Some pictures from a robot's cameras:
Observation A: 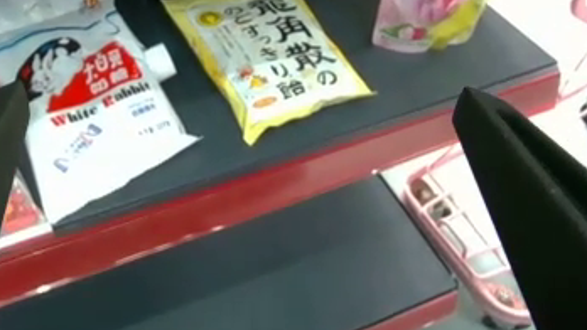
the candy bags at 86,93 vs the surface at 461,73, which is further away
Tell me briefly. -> The surface at 461,73 is farther.
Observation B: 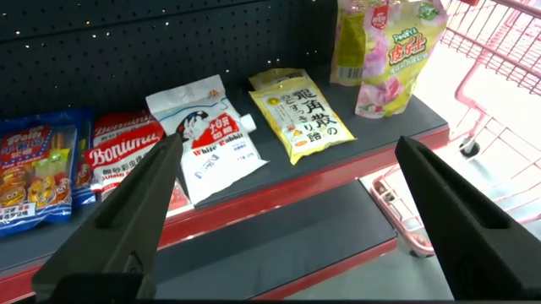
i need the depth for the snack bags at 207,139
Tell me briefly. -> 18.1 inches from the camera.
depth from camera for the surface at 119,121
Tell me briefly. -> Looks like 21.0 inches.
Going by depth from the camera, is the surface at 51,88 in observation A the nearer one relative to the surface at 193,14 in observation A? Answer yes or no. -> yes
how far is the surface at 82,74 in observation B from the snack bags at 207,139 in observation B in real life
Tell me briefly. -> Around 10.3 inches.
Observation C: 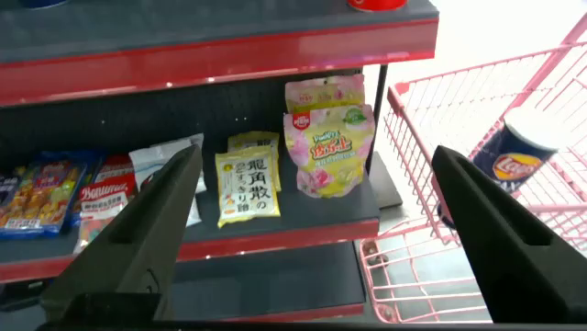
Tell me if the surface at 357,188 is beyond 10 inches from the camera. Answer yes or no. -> yes
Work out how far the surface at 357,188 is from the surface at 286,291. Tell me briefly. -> 17.1 inches
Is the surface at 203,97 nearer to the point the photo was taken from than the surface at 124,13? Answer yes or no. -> no
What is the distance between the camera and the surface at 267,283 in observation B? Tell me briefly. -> Around 28.0 inches.
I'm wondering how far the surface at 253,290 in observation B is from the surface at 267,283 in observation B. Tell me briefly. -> Approximately 1.6 inches.
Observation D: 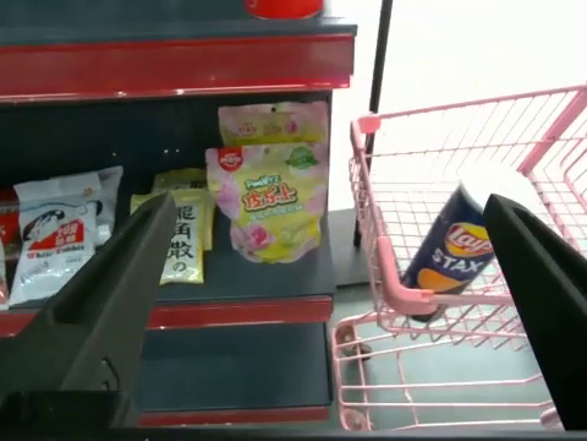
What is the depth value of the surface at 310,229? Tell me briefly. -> 25.1 inches, roughly.
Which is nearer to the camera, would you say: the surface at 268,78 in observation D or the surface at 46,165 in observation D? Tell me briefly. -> Pretty sure it's the surface at 268,78 in observation D.
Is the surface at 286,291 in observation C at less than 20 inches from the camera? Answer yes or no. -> no
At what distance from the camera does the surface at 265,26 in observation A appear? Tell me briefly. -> Close to 20.8 inches.
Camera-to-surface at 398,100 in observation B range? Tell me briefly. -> Approximately 20.9 inches.
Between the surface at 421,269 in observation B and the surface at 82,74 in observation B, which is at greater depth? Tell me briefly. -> I'd go with the surface at 421,269 in observation B.
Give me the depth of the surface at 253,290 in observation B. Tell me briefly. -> 27.6 inches, roughly.
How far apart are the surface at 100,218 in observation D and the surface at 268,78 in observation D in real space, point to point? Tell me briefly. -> Close to 20.0 inches.
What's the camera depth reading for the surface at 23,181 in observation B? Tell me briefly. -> It's roughly 16.2 inches from the lens.
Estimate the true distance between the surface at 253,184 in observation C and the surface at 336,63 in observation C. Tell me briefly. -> About 15.8 inches apart.
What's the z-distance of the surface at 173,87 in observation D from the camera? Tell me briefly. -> The depth is 12.3 inches.
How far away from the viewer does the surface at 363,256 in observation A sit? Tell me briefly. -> Roughly 34.0 inches.
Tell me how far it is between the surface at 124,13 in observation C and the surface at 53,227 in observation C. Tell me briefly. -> ~20.2 inches
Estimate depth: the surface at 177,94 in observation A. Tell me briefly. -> Around 19.4 inches.
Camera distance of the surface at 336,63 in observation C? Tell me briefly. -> 12.2 inches or so.
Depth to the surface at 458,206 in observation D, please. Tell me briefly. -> Maybe 14.2 inches.
